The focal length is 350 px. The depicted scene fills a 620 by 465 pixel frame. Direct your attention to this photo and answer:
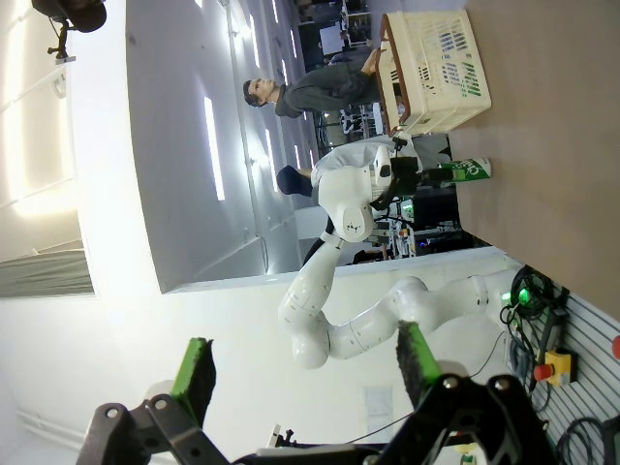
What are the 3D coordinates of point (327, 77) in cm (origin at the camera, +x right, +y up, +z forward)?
(11.4, 87.9, 175.7)

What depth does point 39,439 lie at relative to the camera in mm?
2412

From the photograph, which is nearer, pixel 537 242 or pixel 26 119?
pixel 537 242

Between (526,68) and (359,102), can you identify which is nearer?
(526,68)

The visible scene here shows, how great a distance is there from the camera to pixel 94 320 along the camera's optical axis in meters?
2.151

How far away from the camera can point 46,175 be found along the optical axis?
2612 mm

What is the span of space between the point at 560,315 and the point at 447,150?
1452 millimetres

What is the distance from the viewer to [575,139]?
38.5 centimetres

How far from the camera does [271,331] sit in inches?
80.22

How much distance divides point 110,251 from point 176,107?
50.32 inches

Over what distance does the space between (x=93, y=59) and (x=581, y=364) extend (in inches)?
117.82

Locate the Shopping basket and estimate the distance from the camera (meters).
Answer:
(436,68), 0.672 meters

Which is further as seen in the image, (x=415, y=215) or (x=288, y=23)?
(x=288, y=23)

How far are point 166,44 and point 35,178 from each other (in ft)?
5.921

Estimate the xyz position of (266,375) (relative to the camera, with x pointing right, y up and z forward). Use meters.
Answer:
(-0.253, -0.860, 2.077)

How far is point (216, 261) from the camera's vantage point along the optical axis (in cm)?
295.2

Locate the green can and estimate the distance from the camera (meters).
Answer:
(470, 171), 0.745 meters

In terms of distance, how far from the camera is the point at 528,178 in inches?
22.29

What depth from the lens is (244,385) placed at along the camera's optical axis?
209.9cm
